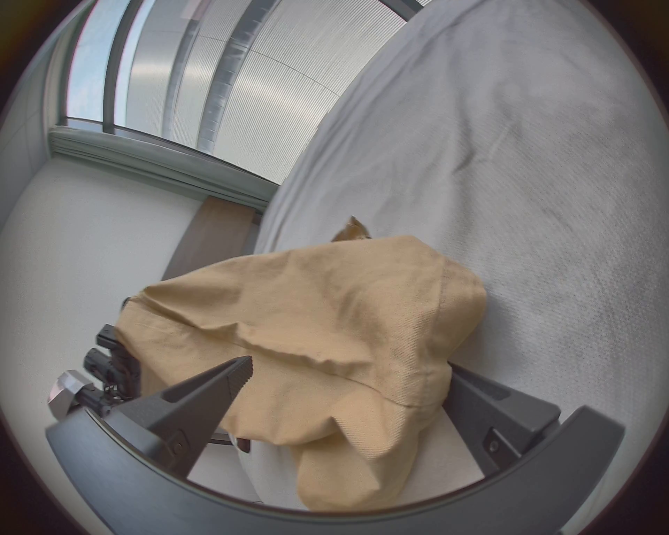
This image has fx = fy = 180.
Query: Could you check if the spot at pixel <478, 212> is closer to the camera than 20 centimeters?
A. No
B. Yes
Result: B.
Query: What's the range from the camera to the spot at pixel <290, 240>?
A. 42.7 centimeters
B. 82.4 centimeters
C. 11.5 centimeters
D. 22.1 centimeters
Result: A.
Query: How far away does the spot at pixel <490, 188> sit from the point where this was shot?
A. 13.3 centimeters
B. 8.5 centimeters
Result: B.
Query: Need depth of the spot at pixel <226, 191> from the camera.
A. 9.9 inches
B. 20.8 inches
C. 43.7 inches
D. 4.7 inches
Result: C.
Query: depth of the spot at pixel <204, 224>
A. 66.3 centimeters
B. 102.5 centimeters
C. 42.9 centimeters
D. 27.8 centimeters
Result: B.
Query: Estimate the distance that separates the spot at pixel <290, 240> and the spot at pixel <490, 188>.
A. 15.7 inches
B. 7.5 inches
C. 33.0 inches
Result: A.
